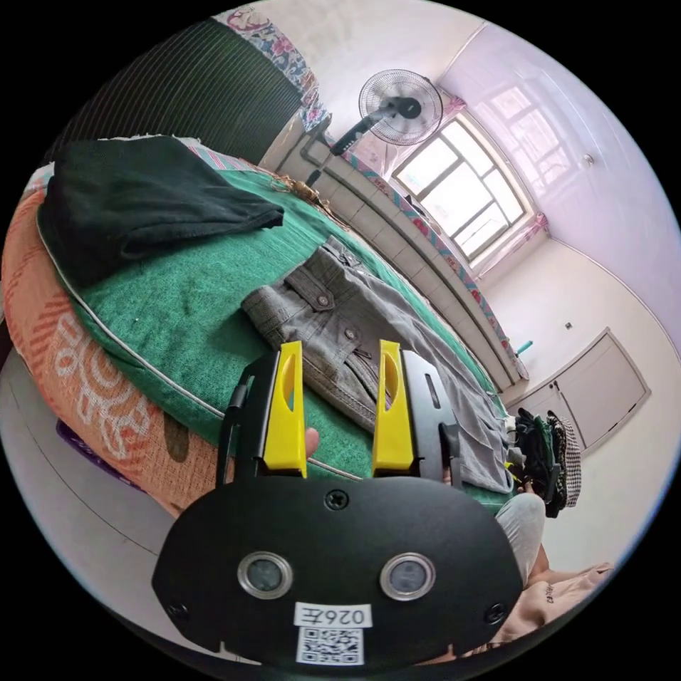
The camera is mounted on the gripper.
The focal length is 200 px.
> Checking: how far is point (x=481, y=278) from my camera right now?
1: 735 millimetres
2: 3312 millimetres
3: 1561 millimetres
2
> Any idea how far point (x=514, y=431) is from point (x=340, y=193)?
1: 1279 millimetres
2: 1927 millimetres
2
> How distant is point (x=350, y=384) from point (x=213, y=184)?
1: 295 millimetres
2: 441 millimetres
2
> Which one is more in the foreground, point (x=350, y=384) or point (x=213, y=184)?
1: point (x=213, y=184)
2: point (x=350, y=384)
2
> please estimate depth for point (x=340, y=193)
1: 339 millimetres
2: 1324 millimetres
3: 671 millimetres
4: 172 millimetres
2
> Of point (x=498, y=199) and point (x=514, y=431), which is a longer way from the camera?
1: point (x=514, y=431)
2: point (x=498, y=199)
2
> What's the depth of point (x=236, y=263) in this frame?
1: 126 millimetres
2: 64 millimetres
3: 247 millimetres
3
